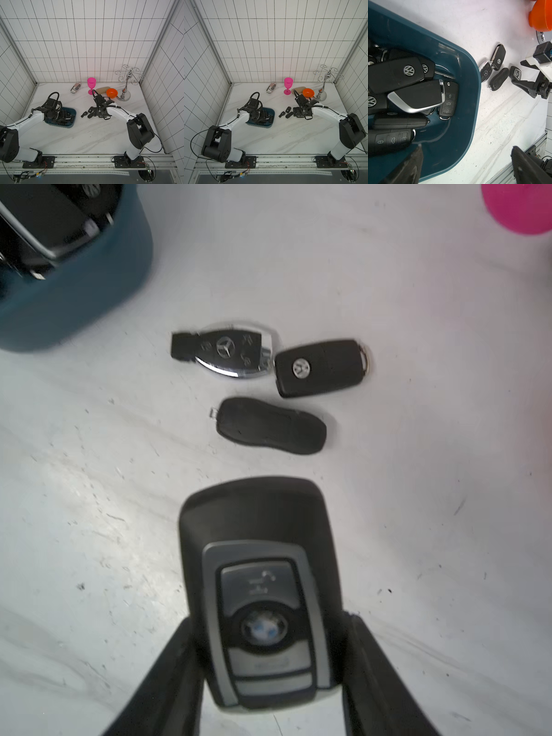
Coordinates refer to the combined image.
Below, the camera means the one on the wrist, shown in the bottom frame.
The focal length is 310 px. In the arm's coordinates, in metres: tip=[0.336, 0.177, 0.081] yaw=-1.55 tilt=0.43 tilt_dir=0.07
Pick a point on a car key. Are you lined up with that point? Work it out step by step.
Car key: at (257, 566)
Where the gripper would land: (274, 636)
Gap right in the image ≈ -0.003 m
Gap up in the image ≈ 0.028 m
Image right, in the arm's axes = (cos(yaw), sin(yaw)) = (cos(-1.55), sin(-1.55)) = (0.021, -1.000)
Image up, in the arm's axes = (-sin(yaw), cos(yaw)) = (1.000, 0.021)
Move = gap right · image right + gap up · image up = -0.003 · (0.021, -1.000) + 0.028 · (1.000, 0.021) = (0.028, 0.004) m
New position = tip + move = (0.336, 0.177) + (0.028, 0.004) = (0.364, 0.181) m
Distance to move = √(0.028² + 0.004²) = 0.028 m
Lined up (within 0.02 m)? 0.028 ≥ 0.02, so no
